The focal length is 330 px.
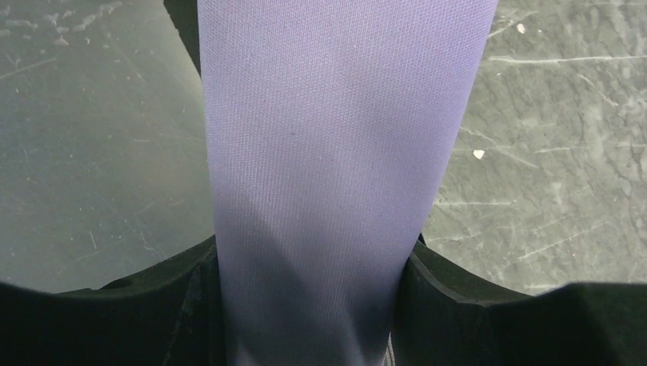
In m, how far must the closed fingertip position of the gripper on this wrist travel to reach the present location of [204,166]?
0.19

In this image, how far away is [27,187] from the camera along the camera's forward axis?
31.4cm

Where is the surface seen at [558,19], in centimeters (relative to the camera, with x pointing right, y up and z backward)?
(18.5, 13.1, -26.5)

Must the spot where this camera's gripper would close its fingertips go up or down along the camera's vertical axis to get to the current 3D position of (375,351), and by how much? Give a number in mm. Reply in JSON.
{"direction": "down", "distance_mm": 36}

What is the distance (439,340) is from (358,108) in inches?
2.00

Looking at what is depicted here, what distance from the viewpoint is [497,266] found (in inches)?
12.87

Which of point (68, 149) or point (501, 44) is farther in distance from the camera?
point (68, 149)

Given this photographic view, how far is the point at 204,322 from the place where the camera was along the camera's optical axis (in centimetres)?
8.9

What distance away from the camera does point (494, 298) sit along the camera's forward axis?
0.06m

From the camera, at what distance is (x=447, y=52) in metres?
0.07

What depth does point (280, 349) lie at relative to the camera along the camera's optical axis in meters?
0.10

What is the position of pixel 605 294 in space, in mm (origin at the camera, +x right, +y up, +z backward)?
(28, -11, -33)

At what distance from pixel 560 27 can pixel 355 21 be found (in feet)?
0.94

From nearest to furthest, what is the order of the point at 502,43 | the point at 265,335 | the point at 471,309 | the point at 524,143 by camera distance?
the point at 471,309, the point at 265,335, the point at 502,43, the point at 524,143

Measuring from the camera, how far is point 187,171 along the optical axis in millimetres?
305

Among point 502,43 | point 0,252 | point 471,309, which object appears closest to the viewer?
point 471,309

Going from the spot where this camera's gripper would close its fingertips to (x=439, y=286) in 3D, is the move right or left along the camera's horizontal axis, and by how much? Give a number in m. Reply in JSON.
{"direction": "right", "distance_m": 0.030}

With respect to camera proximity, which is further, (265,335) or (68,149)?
(68,149)

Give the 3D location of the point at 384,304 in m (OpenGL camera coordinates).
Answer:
(0.016, -0.036, -0.097)

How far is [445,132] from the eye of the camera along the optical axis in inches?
3.18

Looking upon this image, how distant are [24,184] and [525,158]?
470 mm

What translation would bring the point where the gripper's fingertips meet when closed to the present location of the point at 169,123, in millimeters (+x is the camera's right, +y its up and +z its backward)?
(-136, 70, -144)

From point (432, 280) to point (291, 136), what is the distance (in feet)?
0.15

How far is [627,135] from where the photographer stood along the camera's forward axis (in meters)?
0.29

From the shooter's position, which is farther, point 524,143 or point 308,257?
point 524,143

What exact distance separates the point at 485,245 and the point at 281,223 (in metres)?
0.29

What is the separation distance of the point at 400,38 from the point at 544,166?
292 millimetres
